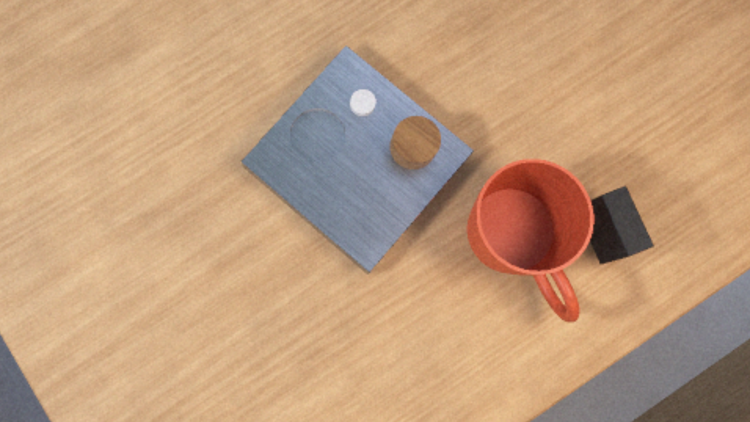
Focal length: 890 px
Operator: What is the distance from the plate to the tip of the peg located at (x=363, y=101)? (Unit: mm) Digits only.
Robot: 9
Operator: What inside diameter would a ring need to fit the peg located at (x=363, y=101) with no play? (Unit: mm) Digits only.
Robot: 21
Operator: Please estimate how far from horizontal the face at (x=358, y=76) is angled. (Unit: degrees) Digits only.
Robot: 0
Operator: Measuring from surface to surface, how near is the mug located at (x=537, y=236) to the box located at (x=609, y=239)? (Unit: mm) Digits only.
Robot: 16
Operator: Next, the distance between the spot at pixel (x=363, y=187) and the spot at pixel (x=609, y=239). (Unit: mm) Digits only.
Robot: 201
